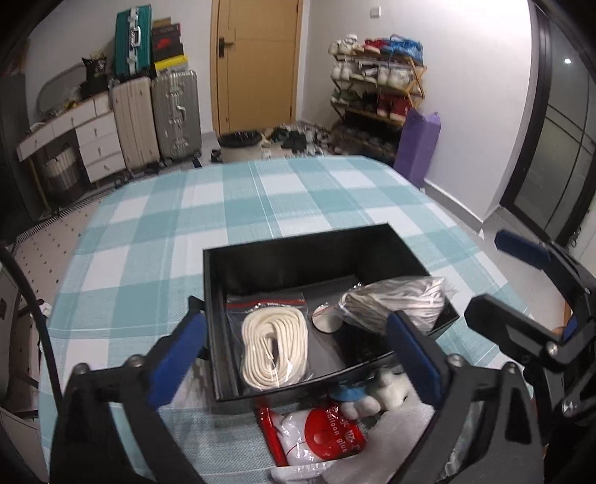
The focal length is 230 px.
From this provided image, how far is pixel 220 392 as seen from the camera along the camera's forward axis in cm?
10.1

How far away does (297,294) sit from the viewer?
234 millimetres

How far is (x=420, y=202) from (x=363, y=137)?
1.19 meters

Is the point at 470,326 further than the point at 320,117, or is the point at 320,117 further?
the point at 320,117

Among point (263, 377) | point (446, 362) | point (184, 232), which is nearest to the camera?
point (446, 362)

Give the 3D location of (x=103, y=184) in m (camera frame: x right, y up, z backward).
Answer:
(-1.572, 0.513, -1.323)

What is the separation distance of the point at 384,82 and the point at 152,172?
177.0 cm

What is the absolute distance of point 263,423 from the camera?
0.427 feet

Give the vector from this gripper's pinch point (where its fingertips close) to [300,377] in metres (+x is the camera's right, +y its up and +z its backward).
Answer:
(0.003, -0.064, -0.023)

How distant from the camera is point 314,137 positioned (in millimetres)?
1886

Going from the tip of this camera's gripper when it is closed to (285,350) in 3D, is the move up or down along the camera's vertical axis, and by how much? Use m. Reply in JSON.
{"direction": "down", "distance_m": 0.048}

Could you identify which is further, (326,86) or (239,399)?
(326,86)

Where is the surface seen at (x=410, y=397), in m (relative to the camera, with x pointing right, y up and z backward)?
(0.082, -0.108, -0.123)

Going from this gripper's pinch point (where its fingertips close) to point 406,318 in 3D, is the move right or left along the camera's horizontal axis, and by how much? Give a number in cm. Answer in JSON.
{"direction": "right", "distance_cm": 5.8}

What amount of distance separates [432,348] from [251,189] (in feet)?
1.23

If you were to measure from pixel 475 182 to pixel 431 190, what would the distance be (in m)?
0.34

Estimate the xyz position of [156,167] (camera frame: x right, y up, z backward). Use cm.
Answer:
(-112.9, 64.5, -151.9)

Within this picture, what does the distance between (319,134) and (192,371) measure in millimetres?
2052

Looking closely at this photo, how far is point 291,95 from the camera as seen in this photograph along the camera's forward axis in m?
2.12

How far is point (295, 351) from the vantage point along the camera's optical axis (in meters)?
0.17

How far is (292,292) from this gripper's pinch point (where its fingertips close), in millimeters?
106

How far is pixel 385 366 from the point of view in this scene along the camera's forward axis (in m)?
0.14

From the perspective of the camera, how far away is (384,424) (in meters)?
0.11

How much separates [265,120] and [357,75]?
1.32 meters

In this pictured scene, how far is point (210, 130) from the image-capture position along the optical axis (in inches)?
80.85

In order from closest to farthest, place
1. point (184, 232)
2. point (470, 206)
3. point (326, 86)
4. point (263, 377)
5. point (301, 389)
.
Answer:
point (301, 389) → point (263, 377) → point (184, 232) → point (470, 206) → point (326, 86)
